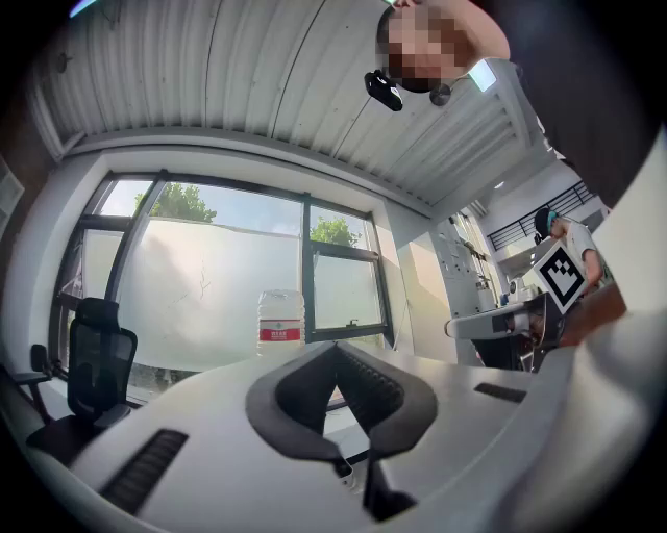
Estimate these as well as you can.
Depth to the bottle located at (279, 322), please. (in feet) 2.3ft.
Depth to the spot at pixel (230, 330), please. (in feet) 3.4ft.
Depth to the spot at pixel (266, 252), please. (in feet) 4.5ft.
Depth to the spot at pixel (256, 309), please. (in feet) 3.9ft.
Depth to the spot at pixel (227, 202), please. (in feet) 4.5ft.
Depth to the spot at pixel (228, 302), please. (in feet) 3.6ft.
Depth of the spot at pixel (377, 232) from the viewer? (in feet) 6.5ft.
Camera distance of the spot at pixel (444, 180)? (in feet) 6.3ft.
